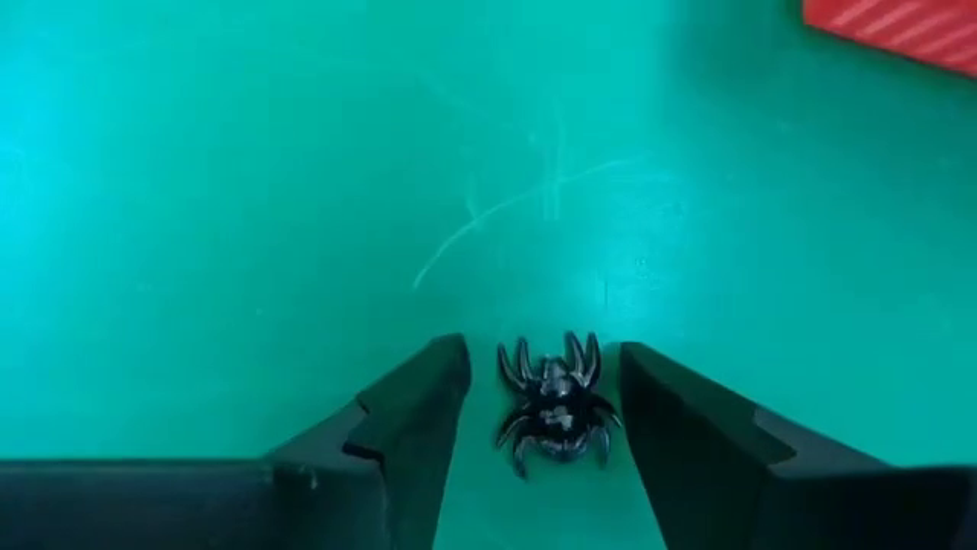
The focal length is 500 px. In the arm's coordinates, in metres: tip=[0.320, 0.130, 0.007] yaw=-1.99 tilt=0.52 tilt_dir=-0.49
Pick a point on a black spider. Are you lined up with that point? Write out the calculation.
Black spider: at (553, 405)
Spot straight below the gripper: (543, 361)
Offset right in the picture ≈ 0.001 m
Offset up in the picture ≈ -0.009 m
Picture right, in the arm's axes = (cos(yaw), sin(yaw)) = (cos(-1.99), sin(-1.99)) = (-0.407, -0.913)
Picture up, in the arm's axes = (-sin(yaw), cos(yaw)) = (0.913, -0.407)
Move = offset right × picture right + offset up × picture up = 0.001 × (-0.407, -0.913) + (-0.009) × (0.913, -0.407) = (-0.009, 0.003) m
Target = tip + move = (0.320, 0.130) + (-0.009, 0.003) = (0.311, 0.133) m
Distance to move = √((-0.009)² + 0.003²) = 0.009 m
Lined up (within 0.02 m)? 0.009 < 0.02, so yes
